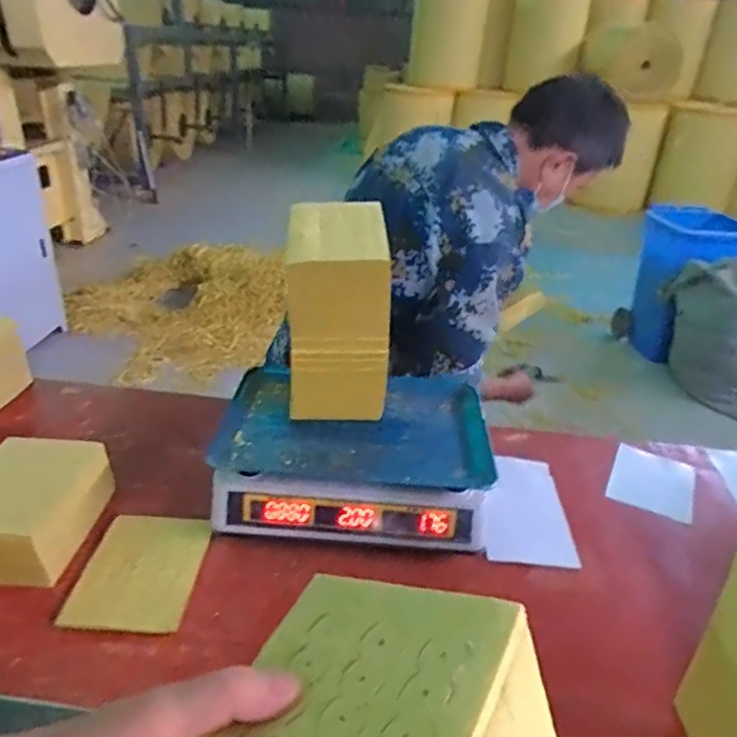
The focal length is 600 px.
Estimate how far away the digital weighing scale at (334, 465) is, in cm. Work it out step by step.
Endpoints: (207, 449), (496, 473)
Actual size ≈ 39.2 cm
Apparent size = √((496 - 207)² + (473 - 449)²) = 290 px
Depth = focal length × actual size / apparent size = 600 × 39.2 / 290 = 81.1 cm
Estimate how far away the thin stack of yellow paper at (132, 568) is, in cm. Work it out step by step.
Endpoints: (56, 626), (208, 523)
Actual size ≈ 20.3 cm
Apparent size = √((208 - 56)² + (626 - 523)²) = 184 px
Depth = focal length × actual size / apparent size = 600 × 20.3 / 184 = 66.2 cm
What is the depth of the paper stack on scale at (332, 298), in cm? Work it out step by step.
Endpoints: (337, 202), (337, 420)
Actual size ≈ 27.8 cm
Apparent size = 420 - 202 = 218 px
Depth = focal length × actual size / apparent size = 600 × 27.8 / 218 = 76.5 cm
